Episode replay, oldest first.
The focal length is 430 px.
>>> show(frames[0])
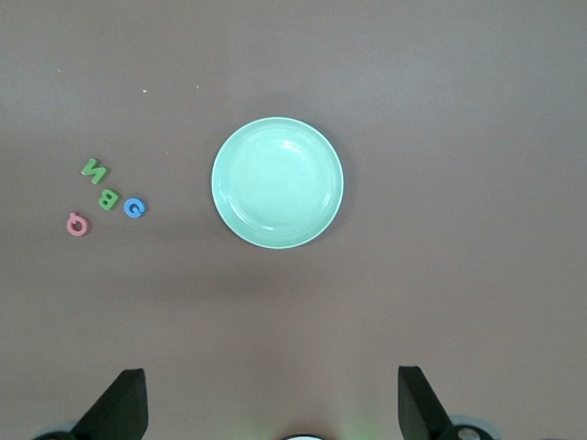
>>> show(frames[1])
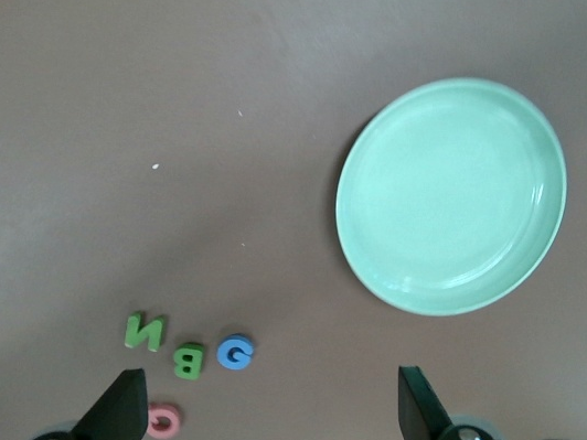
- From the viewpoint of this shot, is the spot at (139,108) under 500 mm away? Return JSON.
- {"result": true}
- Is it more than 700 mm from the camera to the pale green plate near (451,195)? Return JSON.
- {"result": false}
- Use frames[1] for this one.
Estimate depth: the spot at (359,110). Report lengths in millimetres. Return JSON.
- {"result_mm": 351}
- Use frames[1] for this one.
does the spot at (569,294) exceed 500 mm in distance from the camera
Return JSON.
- {"result": false}
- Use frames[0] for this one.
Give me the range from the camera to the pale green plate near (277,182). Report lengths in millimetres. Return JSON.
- {"result_mm": 662}
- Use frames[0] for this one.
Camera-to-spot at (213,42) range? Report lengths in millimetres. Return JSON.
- {"result_mm": 631}
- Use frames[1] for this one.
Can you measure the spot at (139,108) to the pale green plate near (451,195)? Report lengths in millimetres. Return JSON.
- {"result_mm": 271}
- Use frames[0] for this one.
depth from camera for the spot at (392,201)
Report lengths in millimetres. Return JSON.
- {"result_mm": 663}
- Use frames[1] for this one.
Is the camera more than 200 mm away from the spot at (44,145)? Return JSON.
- {"result": true}
